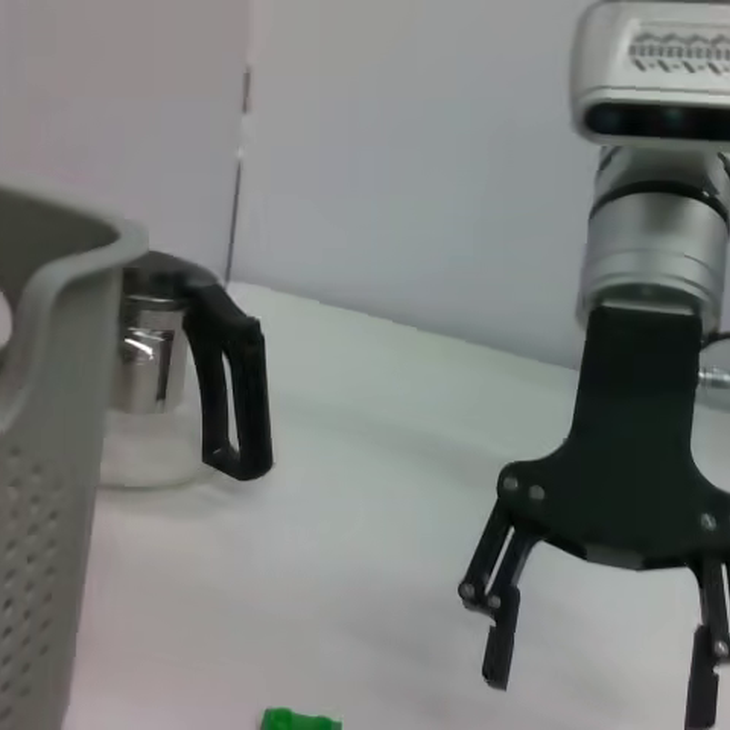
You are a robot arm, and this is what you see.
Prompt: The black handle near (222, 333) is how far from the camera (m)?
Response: 0.486 meters

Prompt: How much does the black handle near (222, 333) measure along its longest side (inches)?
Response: 4.3 inches

